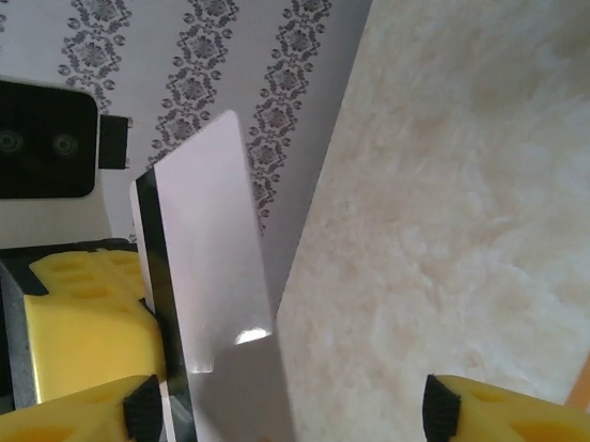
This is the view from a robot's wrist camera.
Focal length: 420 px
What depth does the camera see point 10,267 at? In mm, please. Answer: about 124 mm
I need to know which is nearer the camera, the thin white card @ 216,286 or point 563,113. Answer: the thin white card @ 216,286
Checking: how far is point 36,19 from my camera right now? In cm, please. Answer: about 52.7 cm
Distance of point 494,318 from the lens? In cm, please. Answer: about 29.8 cm
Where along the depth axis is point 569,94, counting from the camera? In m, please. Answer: about 0.287 m
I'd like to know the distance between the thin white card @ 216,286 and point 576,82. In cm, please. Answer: about 30.5 cm
